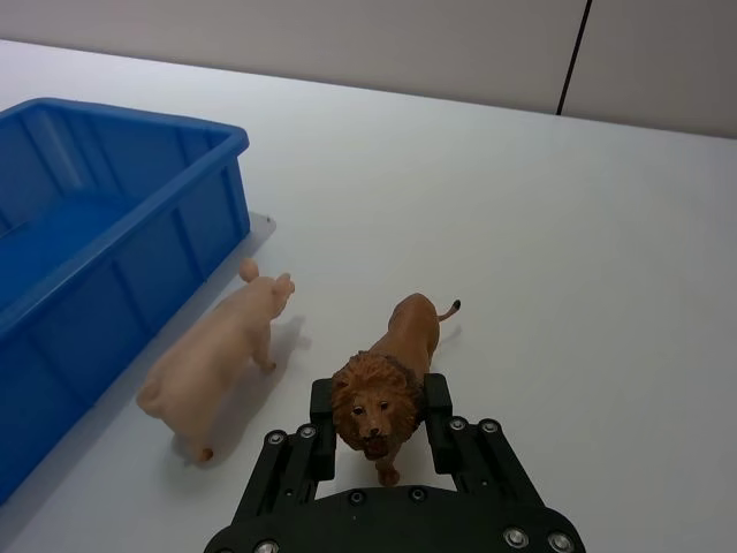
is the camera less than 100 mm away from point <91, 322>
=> no
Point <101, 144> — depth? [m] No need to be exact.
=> 0.32 m
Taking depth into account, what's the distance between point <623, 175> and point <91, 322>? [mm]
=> 390 mm
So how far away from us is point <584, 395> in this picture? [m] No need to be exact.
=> 0.22 m
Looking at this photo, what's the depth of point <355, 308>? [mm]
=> 270 mm
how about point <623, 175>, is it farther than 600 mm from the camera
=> no
